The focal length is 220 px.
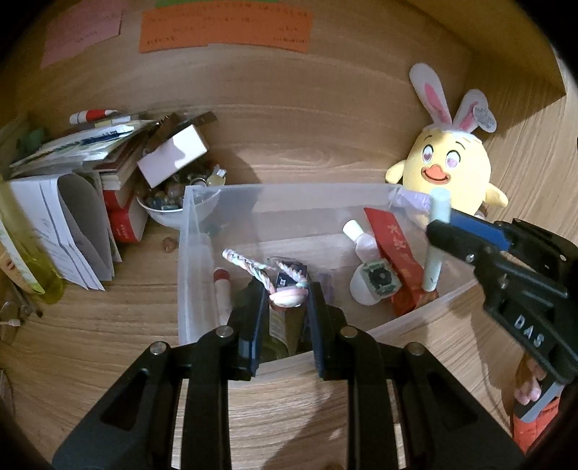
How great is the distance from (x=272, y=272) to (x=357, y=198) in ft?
0.438

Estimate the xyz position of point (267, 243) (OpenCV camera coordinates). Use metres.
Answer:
(-0.025, 0.011, 0.255)

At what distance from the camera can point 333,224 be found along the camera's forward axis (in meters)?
0.271

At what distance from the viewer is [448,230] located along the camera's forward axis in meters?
0.115

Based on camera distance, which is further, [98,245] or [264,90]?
[264,90]

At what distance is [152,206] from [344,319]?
0.672 ft

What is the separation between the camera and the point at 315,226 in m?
0.263

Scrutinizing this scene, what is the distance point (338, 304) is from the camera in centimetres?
20.7

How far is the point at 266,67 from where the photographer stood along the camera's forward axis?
21.3cm

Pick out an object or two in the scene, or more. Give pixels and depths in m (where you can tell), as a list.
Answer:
- yellow chick plush (448, 169): 0.241 m
- red-capped stick (222, 289): 0.183 m
- wood-grain table (307, 404): 0.133 m
- matching wooden back wall (307, 119): 0.276 m
- clear plastic bin (202, 224)
- small white bottle (361, 242): 0.248 m

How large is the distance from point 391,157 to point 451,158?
126mm

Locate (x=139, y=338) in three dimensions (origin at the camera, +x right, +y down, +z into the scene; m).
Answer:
(-0.131, 0.092, 0.147)

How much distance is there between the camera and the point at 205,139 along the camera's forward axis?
25.6cm

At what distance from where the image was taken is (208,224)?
0.215 m

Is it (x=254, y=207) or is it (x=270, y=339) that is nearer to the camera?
(x=270, y=339)

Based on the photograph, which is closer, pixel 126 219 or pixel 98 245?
pixel 98 245

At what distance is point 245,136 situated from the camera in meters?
0.271

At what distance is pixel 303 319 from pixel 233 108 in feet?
0.817
